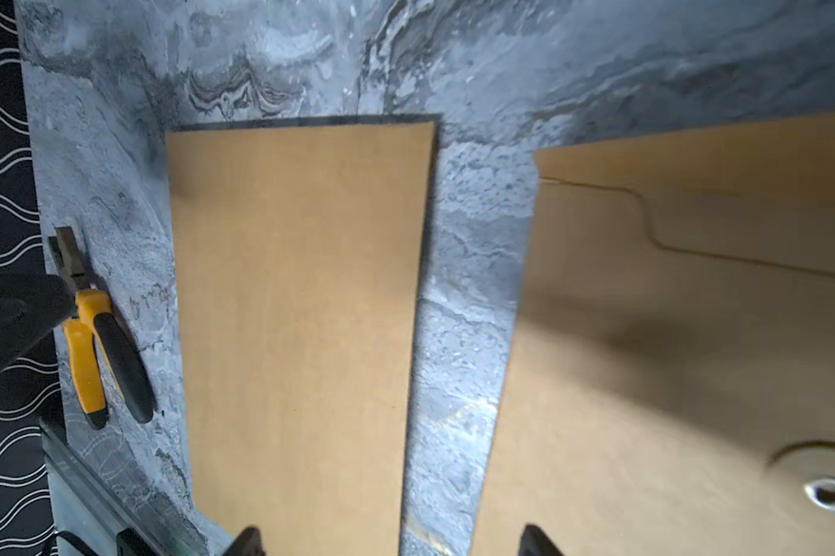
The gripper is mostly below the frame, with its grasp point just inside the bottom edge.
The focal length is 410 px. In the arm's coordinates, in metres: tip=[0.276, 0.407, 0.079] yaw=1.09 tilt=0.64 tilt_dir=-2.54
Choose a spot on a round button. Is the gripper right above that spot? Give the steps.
Round button: at (829, 492)
Where the gripper would land: (497, 437)
Offset right in the image ≈ 0.087 m
Offset up in the image ≈ 0.009 m (as if seen from straight overhead; perspective puts the point's pixel below the landing spot)
Image right, in the arm's axes = (cos(yaw), sin(yaw)) = (cos(1.09), sin(1.09)) = (0.462, 0.887)
Image up, in the arm's axes = (-sin(yaw), cos(yaw)) = (-0.887, 0.462)
Move = offset right * image right + offset up * image up = 0.087 * (0.462, 0.887) + 0.009 * (-0.887, 0.462) = (0.032, 0.081) m
Target = tip + move = (0.276, 0.407) + (0.032, 0.081) = (0.308, 0.488) m
Length of the move = sqrt(0.032^2 + 0.081^2) = 0.087 m
Lined up (within 0.02 m)? 0.087 >= 0.02, so no
